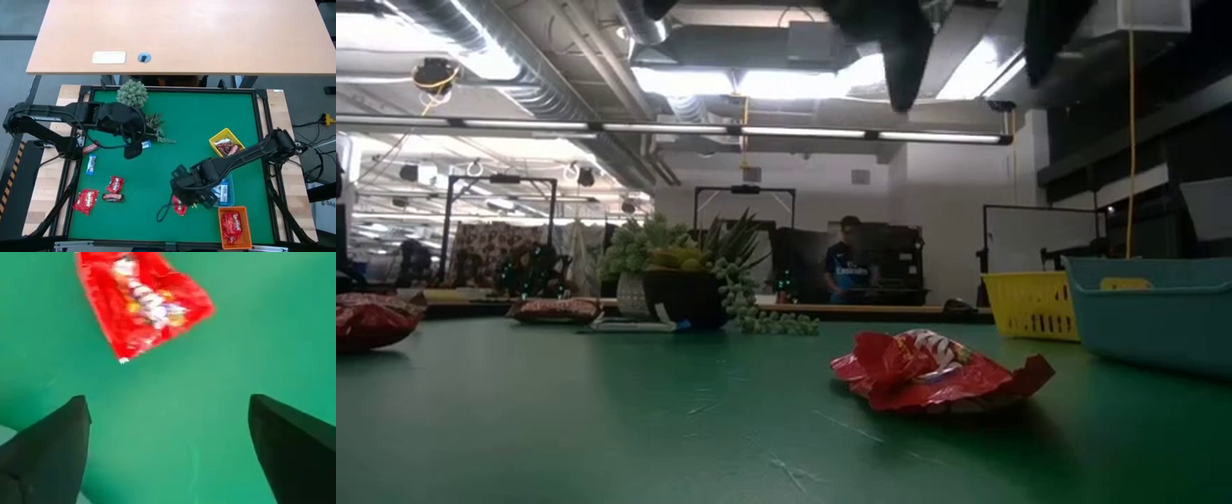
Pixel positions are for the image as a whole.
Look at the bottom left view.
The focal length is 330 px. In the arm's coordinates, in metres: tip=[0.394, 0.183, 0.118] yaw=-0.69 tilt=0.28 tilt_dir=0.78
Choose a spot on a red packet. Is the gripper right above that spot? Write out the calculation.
Red packet: at (140, 295)
Going straight down, the gripper lands at: (147, 375)
Error right in the image ≈ -0.006 m
Error up in the image ≈ 0.052 m
Image right, in the arm's axes = (cos(yaw), sin(yaw)) = (cos(-0.69), sin(-0.69)) = (0.771, -0.637)
Image up, in the arm's axes = (-sin(yaw), cos(yaw)) = (0.637, 0.771)
Move = error right × image right + error up × image up = -0.006 × (0.771, -0.637) + 0.052 × (0.637, 0.771) = (0.028, 0.044) m
New position = tip + move = (0.394, 0.183) + (0.028, 0.044) = (0.422, 0.227) m
Length of the move = √(0.028² + 0.044²) = 0.052 m
Lined up (within 0.02 m)? 0.052 ≥ 0.02, so no
